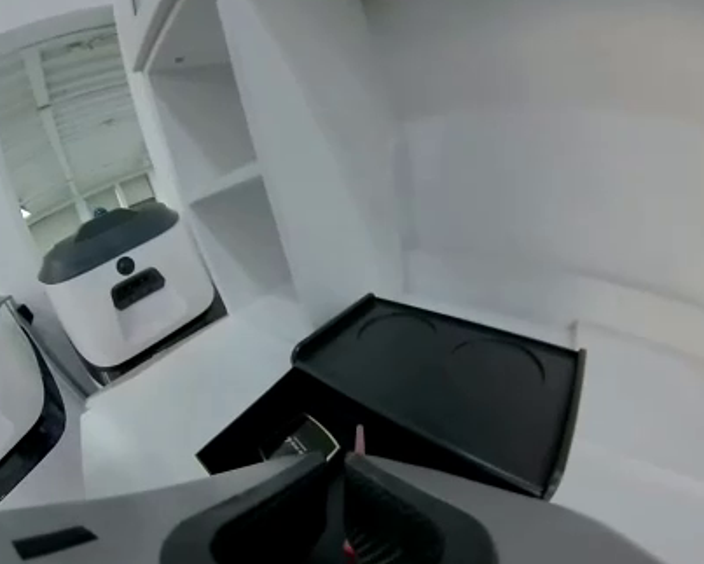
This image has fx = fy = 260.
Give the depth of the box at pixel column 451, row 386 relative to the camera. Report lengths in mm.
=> 194 mm or so.
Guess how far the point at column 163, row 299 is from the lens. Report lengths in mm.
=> It's roughly 718 mm from the lens.
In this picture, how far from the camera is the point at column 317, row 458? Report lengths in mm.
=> Looks like 88 mm.
